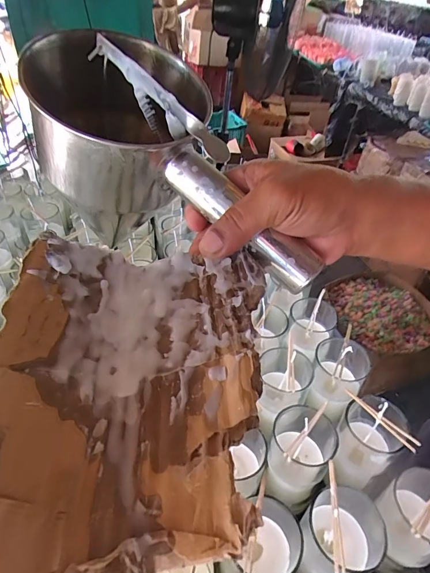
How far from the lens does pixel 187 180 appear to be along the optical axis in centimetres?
25.3

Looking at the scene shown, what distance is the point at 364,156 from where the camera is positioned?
7.191ft

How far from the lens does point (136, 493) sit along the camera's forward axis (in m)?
0.140

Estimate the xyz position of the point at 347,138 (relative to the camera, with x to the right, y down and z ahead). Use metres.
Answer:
(0.818, -0.918, 2.314)

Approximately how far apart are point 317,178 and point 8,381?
0.198 meters

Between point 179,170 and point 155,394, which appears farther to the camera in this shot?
point 179,170

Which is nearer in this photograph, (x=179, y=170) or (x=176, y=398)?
(x=176, y=398)

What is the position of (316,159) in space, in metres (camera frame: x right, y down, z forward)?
(0.659, -0.823, 2.422)

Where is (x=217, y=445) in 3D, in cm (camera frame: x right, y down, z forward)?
(0.1, 6.7, 15.8)

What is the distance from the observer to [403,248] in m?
0.271

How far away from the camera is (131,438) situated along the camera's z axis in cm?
15.7

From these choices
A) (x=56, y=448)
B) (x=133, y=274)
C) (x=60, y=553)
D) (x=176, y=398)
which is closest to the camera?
(x=60, y=553)

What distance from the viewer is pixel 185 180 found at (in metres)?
0.254

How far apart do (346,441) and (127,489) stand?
37.0cm

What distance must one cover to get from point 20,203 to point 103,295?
64.2 cm

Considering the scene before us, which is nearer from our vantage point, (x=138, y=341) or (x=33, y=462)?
(x=33, y=462)

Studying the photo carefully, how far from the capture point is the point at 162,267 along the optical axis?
0.237 m

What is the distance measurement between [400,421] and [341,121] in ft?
7.463

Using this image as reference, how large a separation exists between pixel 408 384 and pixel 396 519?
115.6cm

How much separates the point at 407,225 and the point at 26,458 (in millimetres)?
258

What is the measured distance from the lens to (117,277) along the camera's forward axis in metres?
0.217

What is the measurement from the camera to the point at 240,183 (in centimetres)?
26.4

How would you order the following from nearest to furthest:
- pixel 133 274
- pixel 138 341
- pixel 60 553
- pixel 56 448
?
pixel 60 553, pixel 56 448, pixel 138 341, pixel 133 274
